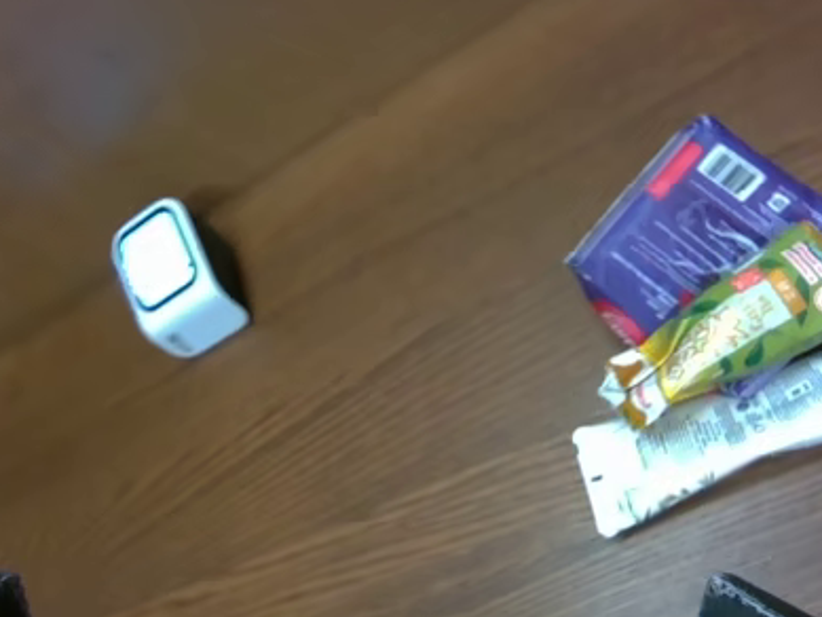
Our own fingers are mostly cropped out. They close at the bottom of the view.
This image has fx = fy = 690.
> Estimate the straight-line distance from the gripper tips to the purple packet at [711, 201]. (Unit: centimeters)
roughly 38.4 centimeters
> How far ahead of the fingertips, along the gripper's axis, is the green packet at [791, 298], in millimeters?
roughly 258 millimeters
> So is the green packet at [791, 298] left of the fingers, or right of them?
right
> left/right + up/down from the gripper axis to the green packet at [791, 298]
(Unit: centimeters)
right: 21.8 centimeters, then down: 4.5 centimeters
